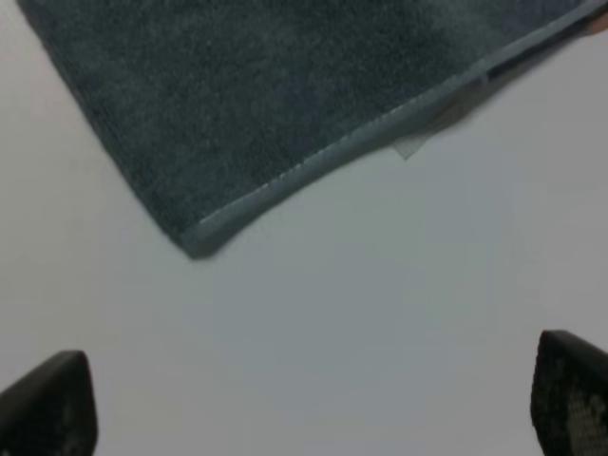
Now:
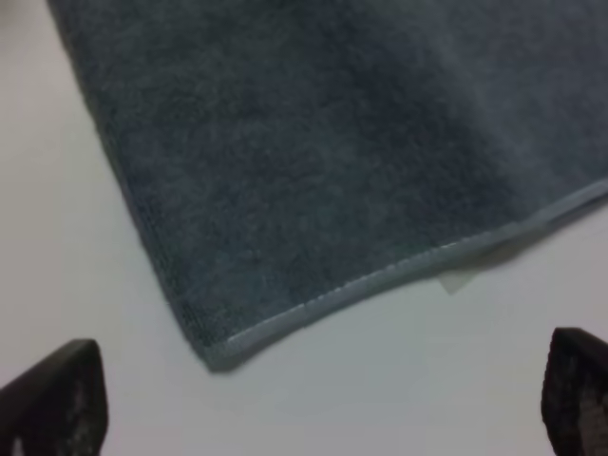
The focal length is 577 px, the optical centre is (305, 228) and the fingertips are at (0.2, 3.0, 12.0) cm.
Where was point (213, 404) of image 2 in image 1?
[197, 286]
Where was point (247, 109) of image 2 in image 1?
[182, 4]
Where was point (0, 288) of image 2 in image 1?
out of view
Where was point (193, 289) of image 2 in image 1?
[158, 180]
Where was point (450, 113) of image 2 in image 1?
out of view
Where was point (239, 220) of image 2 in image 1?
[193, 113]
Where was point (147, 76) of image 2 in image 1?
out of view
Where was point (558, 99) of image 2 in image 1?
out of view
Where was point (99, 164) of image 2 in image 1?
[49, 76]
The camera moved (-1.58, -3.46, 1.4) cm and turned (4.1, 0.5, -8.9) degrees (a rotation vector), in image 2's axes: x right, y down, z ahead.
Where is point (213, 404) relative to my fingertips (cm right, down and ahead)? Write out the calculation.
In image 1: (197, 286)
Lens distortion: small
Corrected for the turn = (197, 286) rotated by (-4.1, -0.5, 8.9) degrees = (180, 310)
Shift in y = 310 - 404 = -94 px
Pixels from centre = 310 - 228 = 82 px
Depth = (focal length * move down - pixels from centre * move ahead) / shift = (577 * (-3.46) - 82 * 1.4) / (-94) = (-1996.42 - 114.8) / (-94) = -2111.22 / (-94) = 22.5 cm
Right of the camera = (x - centre x) * depth / focal length = (213 - 305) * 22.5 / 577 = -3.6 cm
Down from the camera = (y - centre y) * depth / focal length = (404 - 228) * 22.5 / 577 = 6.9 cm
Offset = (right, down, depth) - fingertips = (-3.6, 6.9, 22.5) - (0.2, 3.0, 12.0) = (-3.8, 3.9, 10.5) cm
Between the fingers? no
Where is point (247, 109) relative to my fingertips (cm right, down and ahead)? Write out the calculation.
In image 1: (182, 4)
Lens distortion: small
Corrected for the turn = (182, 4) rotated by (-4.1, -0.5, 8.9) degrees = (212, 34)
Shift in y = 34 - 109 = -75 px
Pixels from centre = 34 - 228 = -194 px
Depth = (focal length * move down - pixels from centre * move ahead) / shift = (577 * (-3.46) - (-194) * 1.4) / (-75) = (-1996.42 - (-271.6)) / (-75) = -1724.82 / (-75) = 23.0 cm
Right of the camera = (x - centre x) * depth / focal length = (247 - 305) * 23.0 / 577 = -2.3 cm
Down from the camera = (y - centre y) * depth / focal length = (109 - 228) * 23.0 / 577 = -4.7 cm
Offset = (right, down, depth) - fingertips = (-2.3, -4.7, 23.0) - (0.2, 3.0, 12.0) = (-2.5, -7.7, 11.0) cm
Between the fingers? no
